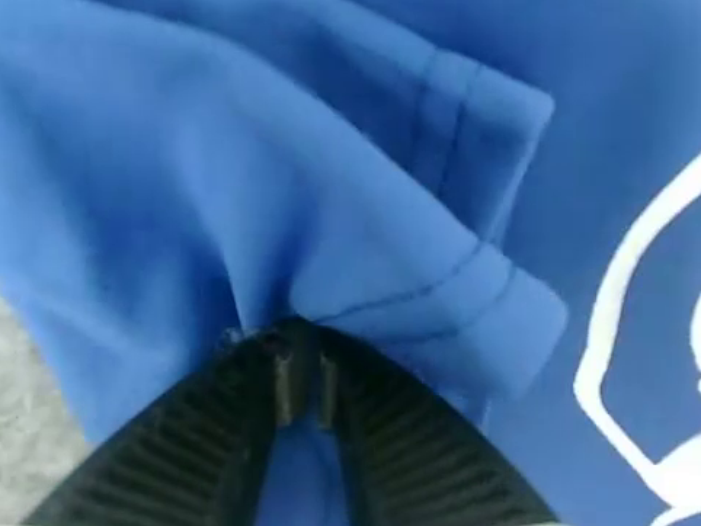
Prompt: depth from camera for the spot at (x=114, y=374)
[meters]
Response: 0.124 meters

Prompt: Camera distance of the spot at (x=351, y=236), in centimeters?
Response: 10.9 centimeters

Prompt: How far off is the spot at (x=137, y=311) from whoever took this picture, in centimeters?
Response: 11.9 centimeters

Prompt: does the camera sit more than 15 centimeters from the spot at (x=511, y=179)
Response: No

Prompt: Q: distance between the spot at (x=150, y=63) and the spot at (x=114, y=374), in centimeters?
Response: 5.9 centimeters

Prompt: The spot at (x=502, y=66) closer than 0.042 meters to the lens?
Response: No

